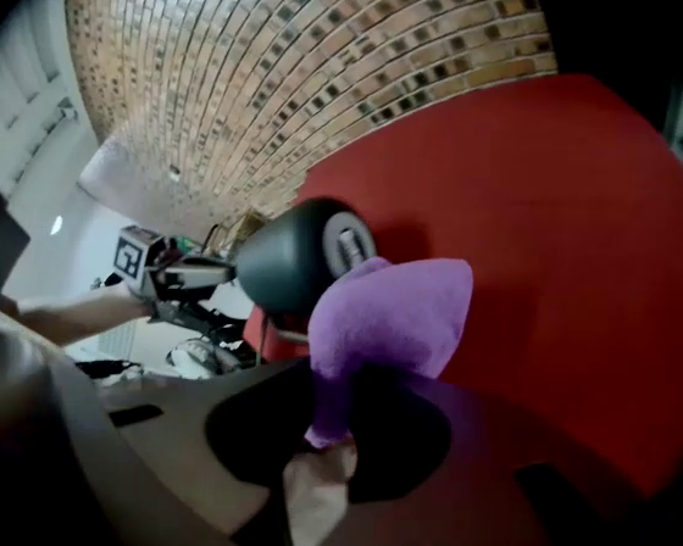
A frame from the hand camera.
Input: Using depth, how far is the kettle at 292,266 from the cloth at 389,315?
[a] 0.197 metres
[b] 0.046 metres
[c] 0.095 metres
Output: [c] 0.095 metres
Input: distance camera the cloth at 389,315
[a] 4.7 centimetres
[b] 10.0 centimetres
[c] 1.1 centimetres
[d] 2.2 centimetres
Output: [b] 10.0 centimetres
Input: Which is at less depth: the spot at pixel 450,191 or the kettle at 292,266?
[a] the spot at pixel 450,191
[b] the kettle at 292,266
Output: [b] the kettle at 292,266
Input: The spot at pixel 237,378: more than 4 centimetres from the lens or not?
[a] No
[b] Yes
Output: [b] Yes
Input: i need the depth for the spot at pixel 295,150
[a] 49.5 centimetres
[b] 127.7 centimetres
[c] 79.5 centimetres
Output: [c] 79.5 centimetres
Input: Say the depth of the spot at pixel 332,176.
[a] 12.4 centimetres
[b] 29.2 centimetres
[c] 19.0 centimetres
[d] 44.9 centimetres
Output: [d] 44.9 centimetres
